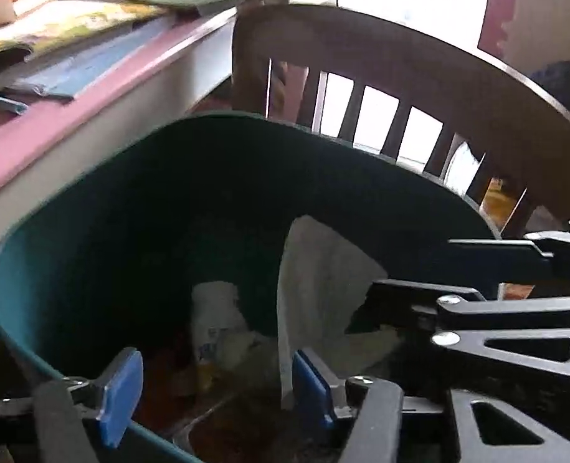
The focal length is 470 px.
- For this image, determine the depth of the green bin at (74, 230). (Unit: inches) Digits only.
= 9.2
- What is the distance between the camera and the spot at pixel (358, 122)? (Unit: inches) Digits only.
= 19.6
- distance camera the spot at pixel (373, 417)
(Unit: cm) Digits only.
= 8.3
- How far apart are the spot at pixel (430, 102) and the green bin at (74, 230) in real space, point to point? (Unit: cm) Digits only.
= 33.4
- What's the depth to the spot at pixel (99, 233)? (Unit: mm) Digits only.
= 256
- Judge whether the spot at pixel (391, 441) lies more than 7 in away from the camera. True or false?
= false
